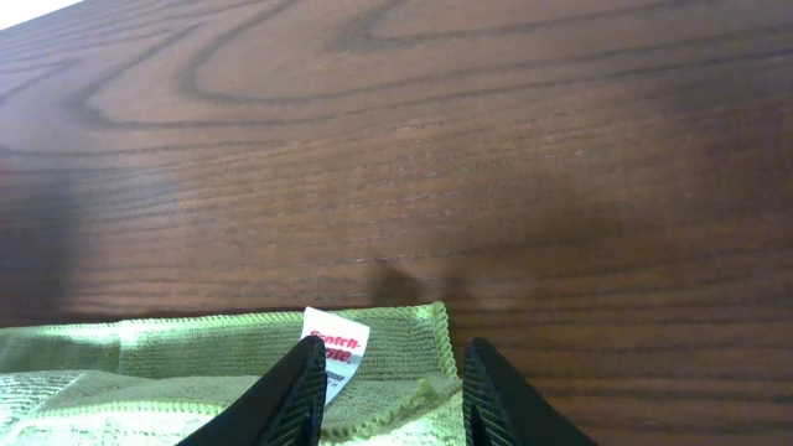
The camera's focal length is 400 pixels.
Input: I need the approach-axis distance from the fingertips to the small white tag at (342, 333). (Unit: inches) Tell me briefly.
Output: Something like 1.5in.
Input: I need the approach-axis distance from the fingertips to the green cloth at (122, 383). (Unit: inches) Tell me briefly.
Output: Something like 1.5in.
Input: alignment move for the green cloth at (122, 383), in inches? Tell me briefly.
Output: Correction is 4.0in to the left and 1.9in down.
Input: My fingers vs the small white tag at (342, 333): how far apart, left to right, in inches? Tell me briefly.
Output: Should be 0.7in to the left.
